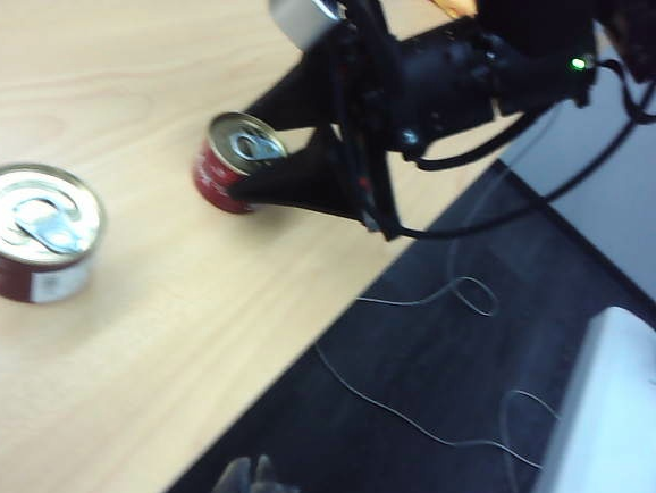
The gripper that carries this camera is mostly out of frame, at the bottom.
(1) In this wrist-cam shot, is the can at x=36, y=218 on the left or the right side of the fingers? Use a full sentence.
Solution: To bring the tool in line with the can at x=36, y=218, nudge it left.
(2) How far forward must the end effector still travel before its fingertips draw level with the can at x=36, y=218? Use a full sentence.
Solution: Along where the gripper points, the separation between its tips and the can at x=36, y=218 is 5.7 in.
